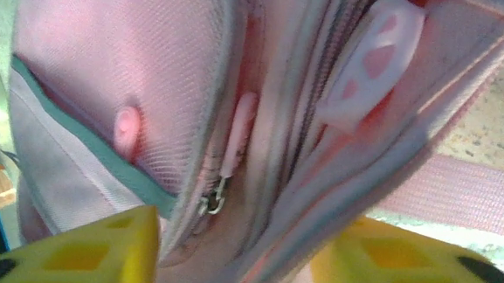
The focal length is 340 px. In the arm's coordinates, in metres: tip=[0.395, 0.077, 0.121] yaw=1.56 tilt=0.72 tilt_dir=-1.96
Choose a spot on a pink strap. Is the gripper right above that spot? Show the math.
Pink strap: pixel (452, 192)
Spot straight below the gripper: (363, 128)
Offset right in the picture ≈ 0.041 m
Offset up in the picture ≈ -0.022 m
Picture right, in the arm's axes = (cos(yaw), sin(yaw)) = (cos(1.56), sin(1.56)) = (0.011, 1.000)
Picture up, in the arm's axes = (-sin(yaw), cos(yaw)) = (-1.000, 0.011)
Move = offset right × picture right + offset up × picture up = 0.041 × (0.011, 1.000) + (-0.022) × (-1.000, 0.011) = (0.022, 0.041) m
Goal = tip + move = (0.395, 0.077) + (0.022, 0.041) = (0.417, 0.118) m
Length of the move = √(0.022² + 0.041²) = 0.047 m
Lined up (within 0.02 m)? 0.047 ≥ 0.02, so no
